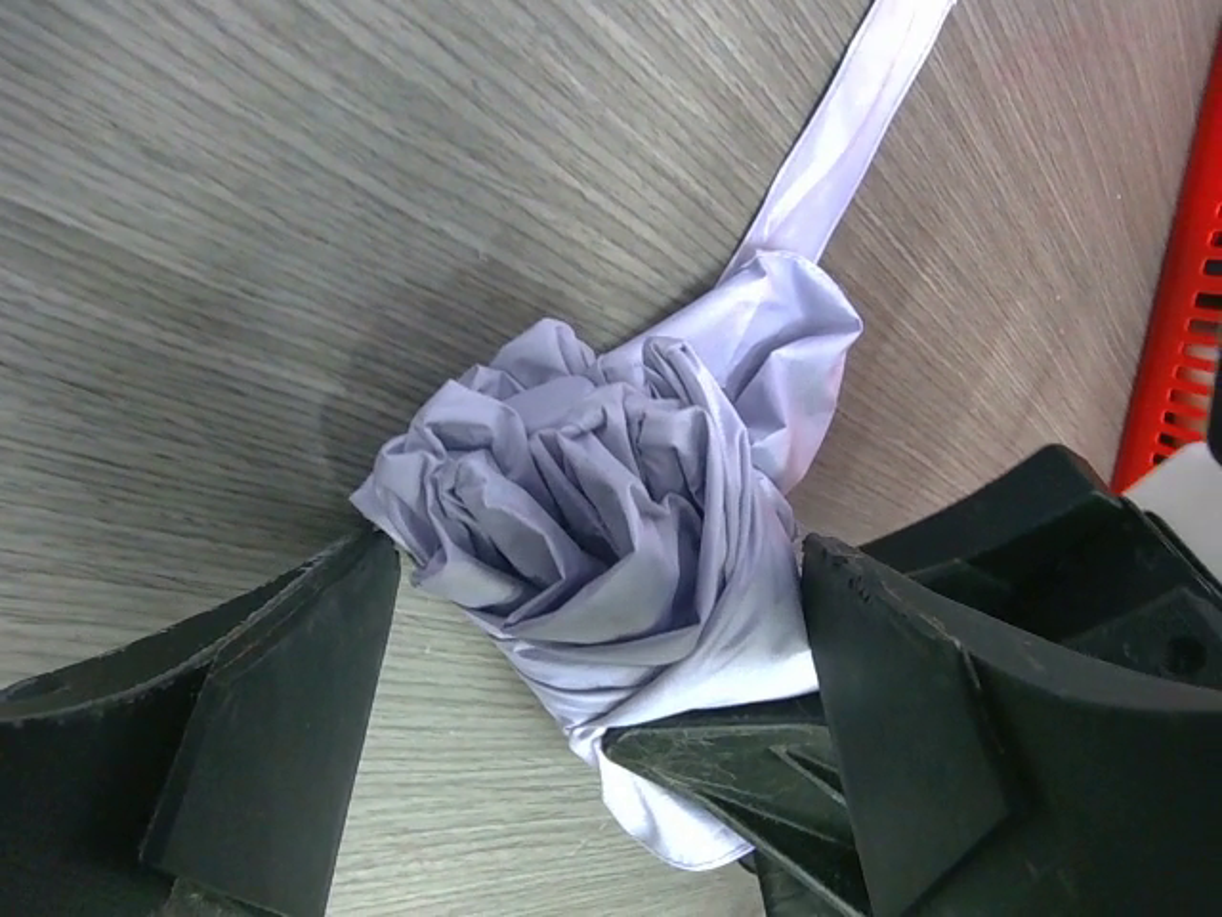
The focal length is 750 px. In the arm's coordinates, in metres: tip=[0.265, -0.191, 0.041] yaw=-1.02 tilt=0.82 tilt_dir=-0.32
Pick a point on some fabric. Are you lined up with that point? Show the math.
Fabric: at (587, 497)
Where the gripper would land, going straight down: (596, 554)
Gap right in the picture ≈ -0.008 m
Gap up in the picture ≈ 0.018 m
Picture right, in the arm's axes = (cos(yaw), sin(yaw)) = (cos(-1.02), sin(-1.02)) = (0.523, -0.852)
Picture up, in the arm's axes = (-sin(yaw), cos(yaw)) = (0.852, 0.523)
Move = gap right × picture right + gap up × picture up = -0.008 × (0.523, -0.852) + 0.018 × (0.852, 0.523) = (0.011, 0.016) m
New position = tip + move = (0.265, -0.191) + (0.011, 0.016) = (0.276, -0.175) m
Distance to move = √(0.011² + 0.016²) = 0.019 m
Lined up (within 0.02 m)? 0.019 < 0.02, so yes
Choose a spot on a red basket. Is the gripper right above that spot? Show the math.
Red basket: at (1173, 390)
Where the gripper would land, going straight down: (596, 554)
Gap right in the picture ≈ 0.425 m
Gap up in the picture ≈ -0.045 m, ignoring height (the point only appears above the landing spot because of the viewpoint)
Picture right, in the arm's axes = (cos(yaw), sin(yaw)) = (cos(-1.02), sin(-1.02)) = (0.523, -0.852)
Picture up, in the arm's axes = (-sin(yaw), cos(yaw)) = (0.852, 0.523)
Move = gap right × picture right + gap up × picture up = 0.425 × (0.523, -0.852) + (-0.045) × (0.852, 0.523) = (0.184, -0.386) m
New position = tip + move = (0.265, -0.191) + (0.184, -0.386) = (0.449, -0.577) m
Distance to move = √(0.184² + (-0.386)²) = 0.428 m
Lined up (within 0.02 m)? 0.428 ≥ 0.02, so no
